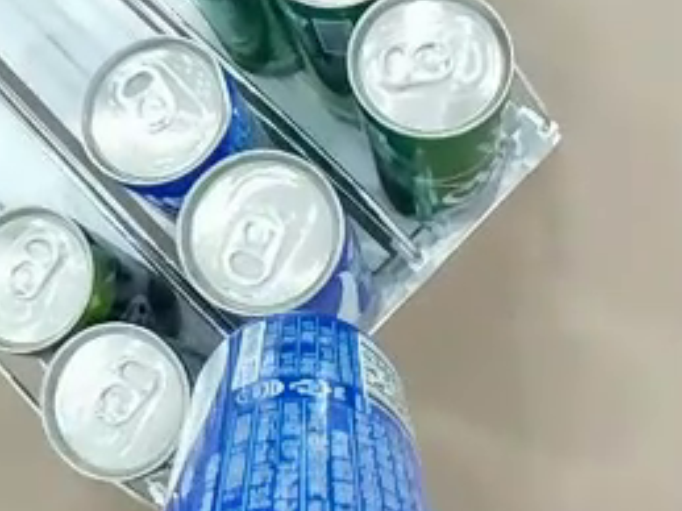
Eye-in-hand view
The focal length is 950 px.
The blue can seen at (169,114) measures 5.1 cm across.
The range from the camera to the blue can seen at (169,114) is 29.8 cm.
